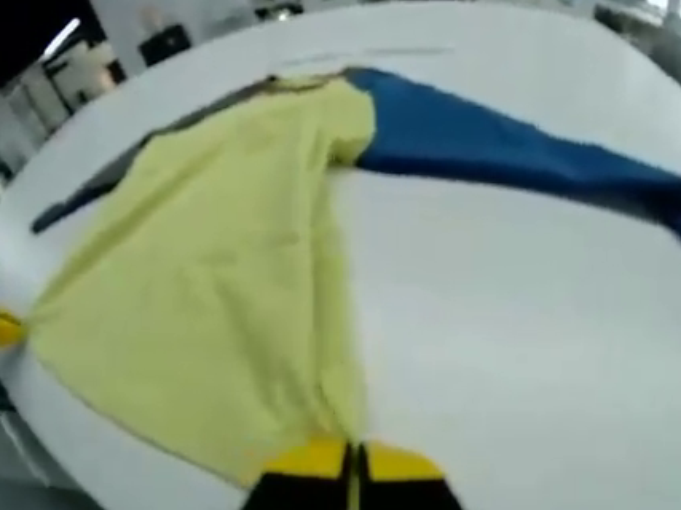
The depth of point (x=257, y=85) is forty-one centimetres.
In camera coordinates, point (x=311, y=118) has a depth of thirty centimetres.
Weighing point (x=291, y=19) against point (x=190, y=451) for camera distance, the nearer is point (x=190, y=451).
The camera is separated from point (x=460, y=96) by thirty centimetres.
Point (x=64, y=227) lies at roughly thirty-four centimetres from the camera.
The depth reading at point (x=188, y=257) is twenty-two centimetres.
